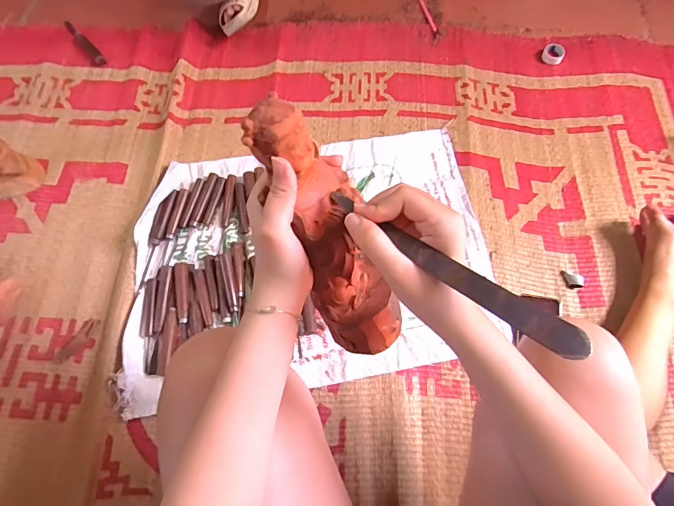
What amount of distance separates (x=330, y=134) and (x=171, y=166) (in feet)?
1.083

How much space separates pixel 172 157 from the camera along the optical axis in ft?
2.840

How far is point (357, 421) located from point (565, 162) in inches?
25.87

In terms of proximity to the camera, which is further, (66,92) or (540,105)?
(66,92)

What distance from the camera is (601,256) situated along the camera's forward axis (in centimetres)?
71.7

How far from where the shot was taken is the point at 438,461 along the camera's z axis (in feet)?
2.074

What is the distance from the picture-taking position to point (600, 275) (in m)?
0.710

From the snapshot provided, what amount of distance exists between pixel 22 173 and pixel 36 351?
0.361 m

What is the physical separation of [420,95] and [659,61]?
549mm

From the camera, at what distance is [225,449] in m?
0.316

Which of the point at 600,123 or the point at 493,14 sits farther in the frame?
the point at 493,14

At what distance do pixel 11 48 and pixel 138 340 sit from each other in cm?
81.8

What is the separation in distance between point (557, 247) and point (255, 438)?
650 mm

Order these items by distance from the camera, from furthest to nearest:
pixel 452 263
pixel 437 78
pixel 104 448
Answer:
pixel 437 78
pixel 104 448
pixel 452 263

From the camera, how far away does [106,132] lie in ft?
2.994

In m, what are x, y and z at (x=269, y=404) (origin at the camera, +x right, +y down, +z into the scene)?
(-0.054, 0.124, 0.333)

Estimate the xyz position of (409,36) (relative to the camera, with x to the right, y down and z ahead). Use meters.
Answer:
(0.176, -0.516, 0.939)

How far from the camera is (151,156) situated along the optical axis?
2.910 ft

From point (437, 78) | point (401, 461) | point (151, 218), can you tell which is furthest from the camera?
point (437, 78)

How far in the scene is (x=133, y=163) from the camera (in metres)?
0.882

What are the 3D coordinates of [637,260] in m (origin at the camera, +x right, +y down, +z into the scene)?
(0.546, 0.014, 0.681)

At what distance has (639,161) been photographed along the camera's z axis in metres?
0.772
